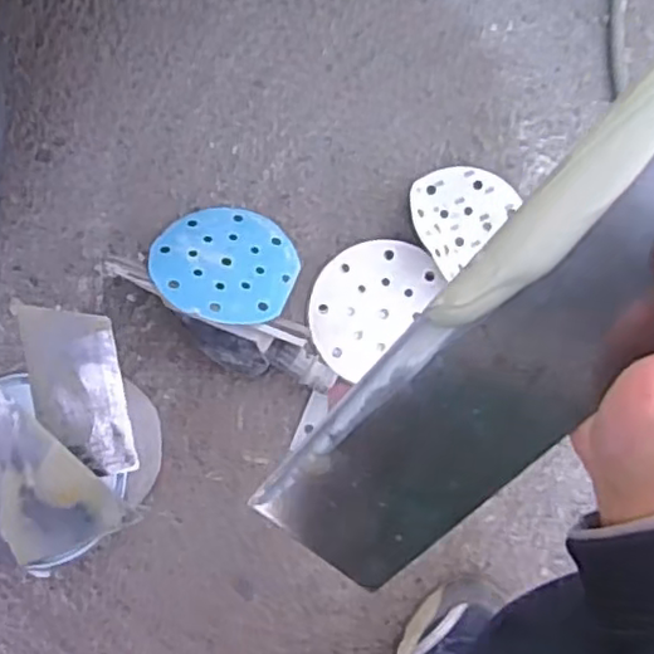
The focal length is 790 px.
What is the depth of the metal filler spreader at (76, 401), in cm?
62.6
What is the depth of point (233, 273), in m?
0.743
